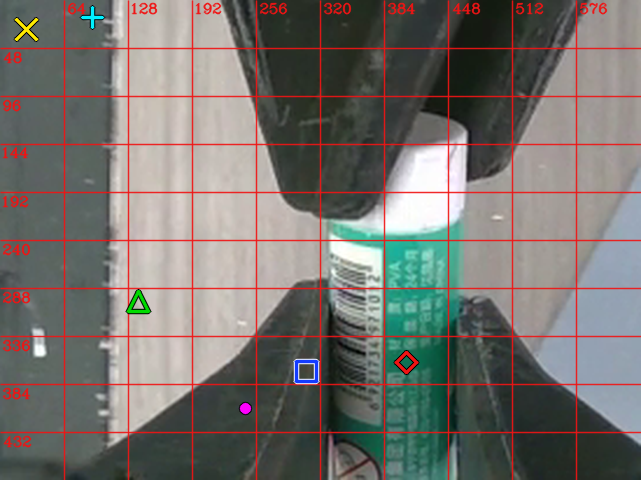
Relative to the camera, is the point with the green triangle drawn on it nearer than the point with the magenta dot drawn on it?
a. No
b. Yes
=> a
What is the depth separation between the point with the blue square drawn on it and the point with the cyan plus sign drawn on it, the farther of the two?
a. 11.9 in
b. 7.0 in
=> a
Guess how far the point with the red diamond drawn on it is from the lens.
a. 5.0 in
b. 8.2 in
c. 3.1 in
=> a
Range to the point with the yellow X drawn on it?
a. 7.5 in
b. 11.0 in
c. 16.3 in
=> c
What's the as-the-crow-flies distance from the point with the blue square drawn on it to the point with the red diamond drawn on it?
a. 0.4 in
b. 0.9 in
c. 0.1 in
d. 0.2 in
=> b
